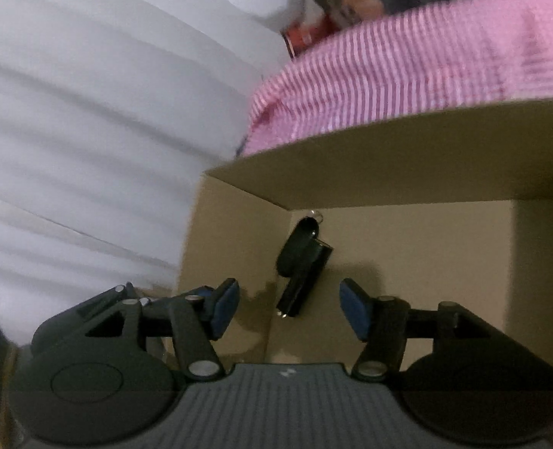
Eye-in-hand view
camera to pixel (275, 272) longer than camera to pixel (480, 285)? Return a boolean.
True

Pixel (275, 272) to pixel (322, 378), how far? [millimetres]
253 millimetres.

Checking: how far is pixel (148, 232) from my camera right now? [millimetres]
1057 millimetres.

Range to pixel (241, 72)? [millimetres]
1265 millimetres.

